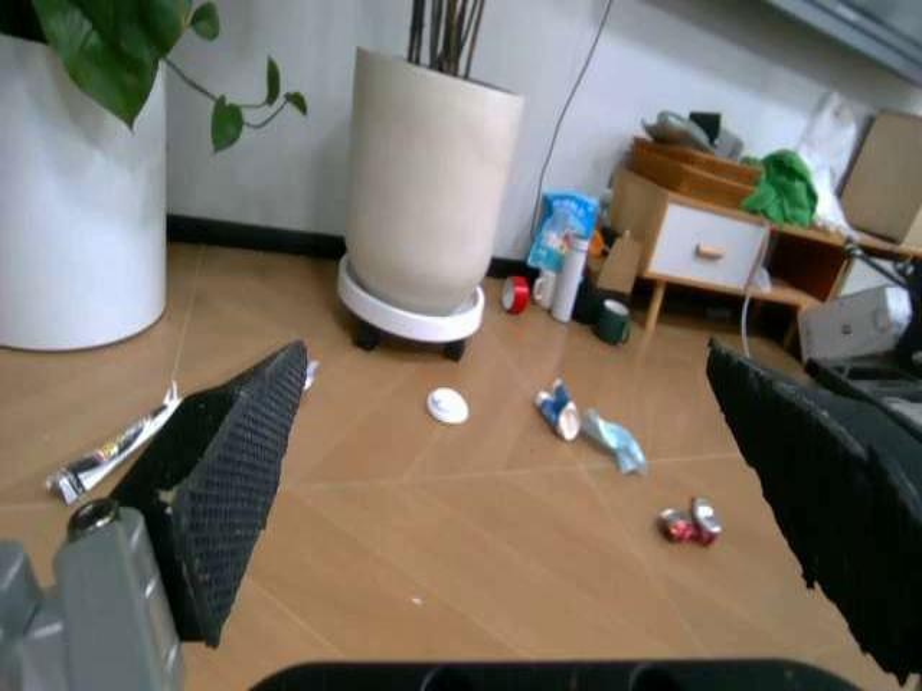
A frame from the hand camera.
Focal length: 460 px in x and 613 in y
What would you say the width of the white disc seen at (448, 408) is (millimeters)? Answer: 96
